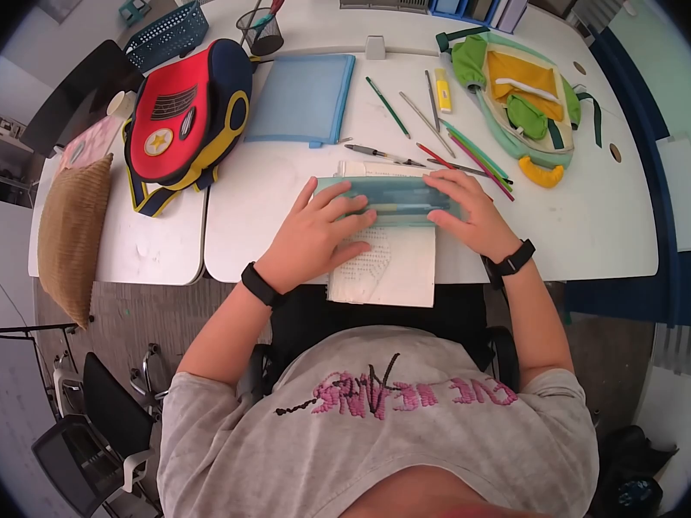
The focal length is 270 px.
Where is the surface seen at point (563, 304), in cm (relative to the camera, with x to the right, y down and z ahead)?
(118.5, 23.7, 106.9)

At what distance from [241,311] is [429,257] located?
10.58 inches

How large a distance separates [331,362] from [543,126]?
0.600m

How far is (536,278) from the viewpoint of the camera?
31.1 cm

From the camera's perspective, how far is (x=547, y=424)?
17.9 cm

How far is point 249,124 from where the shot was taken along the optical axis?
0.453 meters

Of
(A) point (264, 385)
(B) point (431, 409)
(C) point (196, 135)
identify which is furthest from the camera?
(A) point (264, 385)

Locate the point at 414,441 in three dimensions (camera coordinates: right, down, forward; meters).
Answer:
(0.067, 0.175, 0.205)

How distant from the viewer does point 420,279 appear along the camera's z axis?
36.5 centimetres

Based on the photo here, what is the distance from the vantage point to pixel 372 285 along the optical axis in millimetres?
369

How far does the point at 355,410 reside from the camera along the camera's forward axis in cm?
25.5

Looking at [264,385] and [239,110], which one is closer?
[239,110]

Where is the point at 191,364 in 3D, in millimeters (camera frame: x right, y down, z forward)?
(-220, 149, 312)

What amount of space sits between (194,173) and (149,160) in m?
0.107

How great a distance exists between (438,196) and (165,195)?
1.622 feet

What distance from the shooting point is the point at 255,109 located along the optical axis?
1.497 ft

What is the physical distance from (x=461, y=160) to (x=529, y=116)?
20.0cm

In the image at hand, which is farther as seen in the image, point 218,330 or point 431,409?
point 218,330

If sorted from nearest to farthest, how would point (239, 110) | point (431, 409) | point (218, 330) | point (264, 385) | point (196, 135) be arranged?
point (431, 409) → point (218, 330) → point (196, 135) → point (239, 110) → point (264, 385)

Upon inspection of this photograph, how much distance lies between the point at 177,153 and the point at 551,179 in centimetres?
69.1

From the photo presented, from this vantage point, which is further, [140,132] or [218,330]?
[140,132]

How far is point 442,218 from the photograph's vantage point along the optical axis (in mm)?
338

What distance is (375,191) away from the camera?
1.211 feet
